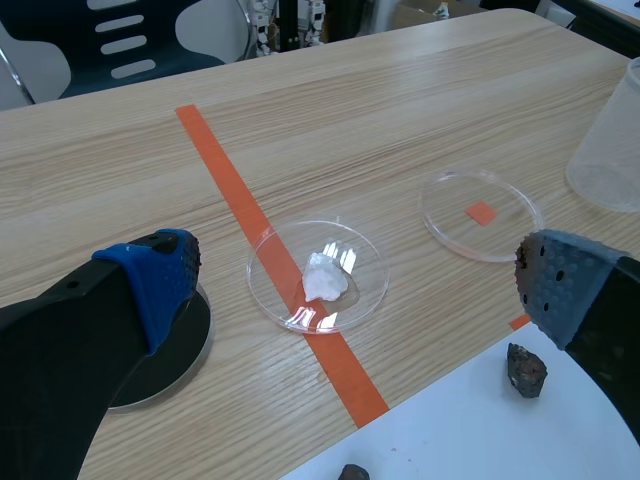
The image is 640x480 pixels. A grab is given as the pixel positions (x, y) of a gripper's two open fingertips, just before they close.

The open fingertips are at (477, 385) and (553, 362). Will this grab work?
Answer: Yes

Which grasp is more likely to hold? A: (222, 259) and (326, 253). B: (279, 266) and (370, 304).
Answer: B

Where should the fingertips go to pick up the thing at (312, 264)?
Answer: [[285, 277], [363, 285]]

